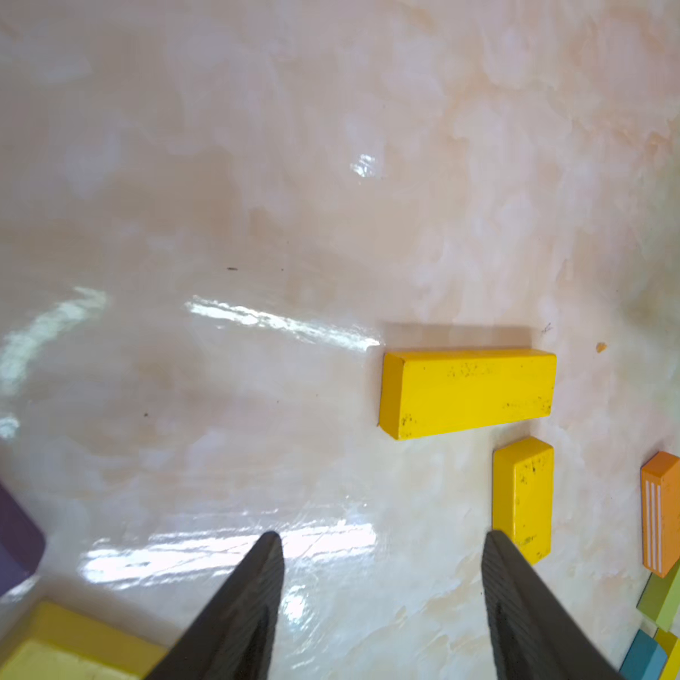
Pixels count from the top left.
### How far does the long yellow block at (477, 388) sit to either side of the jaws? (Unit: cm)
Maybe 3.8 cm to the right.

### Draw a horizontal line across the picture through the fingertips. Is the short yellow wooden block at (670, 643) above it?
No.

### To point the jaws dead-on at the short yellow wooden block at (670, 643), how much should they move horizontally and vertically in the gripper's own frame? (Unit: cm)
You'd move 23.9 cm to the right and 27.4 cm down.

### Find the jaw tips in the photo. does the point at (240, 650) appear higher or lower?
In the photo, the point at (240, 650) appears lower than the jaw tips.

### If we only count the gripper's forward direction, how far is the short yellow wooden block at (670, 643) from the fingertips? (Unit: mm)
Roughly 113 mm ahead of the tips.

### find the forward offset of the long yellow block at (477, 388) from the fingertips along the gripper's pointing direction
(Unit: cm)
Around 7.1 cm forward.

